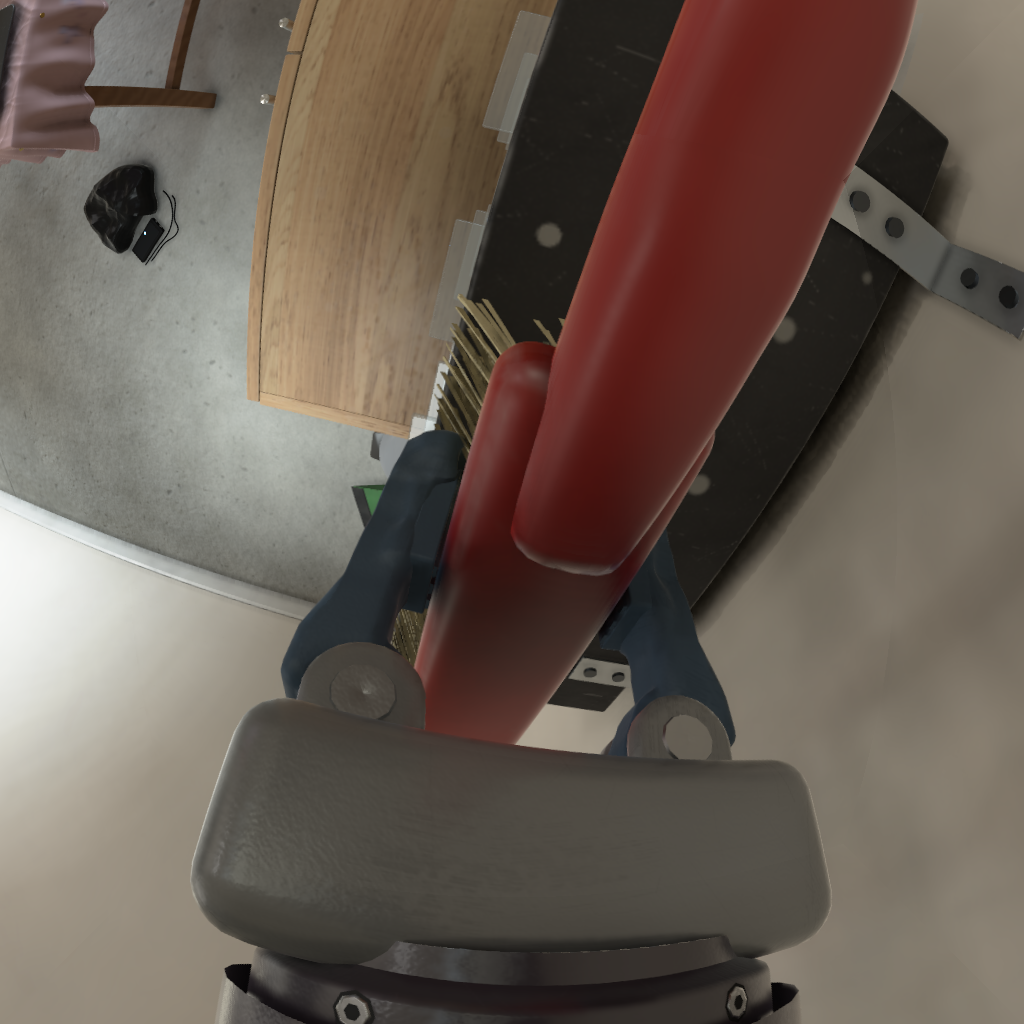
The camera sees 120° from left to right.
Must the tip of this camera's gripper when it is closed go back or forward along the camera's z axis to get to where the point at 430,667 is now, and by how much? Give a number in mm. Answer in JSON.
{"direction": "back", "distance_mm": 17}

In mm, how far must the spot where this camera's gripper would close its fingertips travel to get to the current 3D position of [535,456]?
58

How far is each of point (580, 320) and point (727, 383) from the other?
0.02 meters

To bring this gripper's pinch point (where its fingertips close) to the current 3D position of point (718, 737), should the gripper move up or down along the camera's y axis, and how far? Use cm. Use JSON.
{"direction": "down", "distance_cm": 4.2}

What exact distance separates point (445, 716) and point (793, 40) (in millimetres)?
141

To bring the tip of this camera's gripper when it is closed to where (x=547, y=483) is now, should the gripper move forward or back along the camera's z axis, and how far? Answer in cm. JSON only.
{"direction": "back", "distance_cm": 5.9}

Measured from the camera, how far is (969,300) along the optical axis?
11.7 cm

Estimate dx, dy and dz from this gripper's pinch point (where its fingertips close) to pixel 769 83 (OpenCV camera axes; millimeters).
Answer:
(19, -34, -95)

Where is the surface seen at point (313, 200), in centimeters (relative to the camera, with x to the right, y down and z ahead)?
(-19.2, -30.2, 38.2)

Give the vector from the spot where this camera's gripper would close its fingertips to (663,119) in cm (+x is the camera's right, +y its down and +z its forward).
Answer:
(1.1, -3.3, -8.8)

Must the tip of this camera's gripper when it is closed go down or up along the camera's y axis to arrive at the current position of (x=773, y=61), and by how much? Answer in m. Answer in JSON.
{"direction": "up", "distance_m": 0.036}

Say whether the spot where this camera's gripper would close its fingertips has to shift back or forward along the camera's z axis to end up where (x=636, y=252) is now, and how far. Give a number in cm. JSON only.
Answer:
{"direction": "back", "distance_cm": 8.0}

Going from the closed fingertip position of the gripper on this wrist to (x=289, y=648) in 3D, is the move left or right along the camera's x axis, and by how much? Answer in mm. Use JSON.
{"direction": "left", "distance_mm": 37}

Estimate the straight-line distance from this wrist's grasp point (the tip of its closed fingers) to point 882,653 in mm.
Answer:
150

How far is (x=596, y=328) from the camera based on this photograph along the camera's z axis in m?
0.05

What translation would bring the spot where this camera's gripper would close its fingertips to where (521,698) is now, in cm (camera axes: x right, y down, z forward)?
(-0.2, 4.9, -1.1)

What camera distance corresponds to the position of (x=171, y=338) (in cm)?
125.4

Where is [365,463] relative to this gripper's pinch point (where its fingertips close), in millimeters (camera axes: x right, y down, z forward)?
(-478, -152, 1411)

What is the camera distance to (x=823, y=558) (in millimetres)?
192
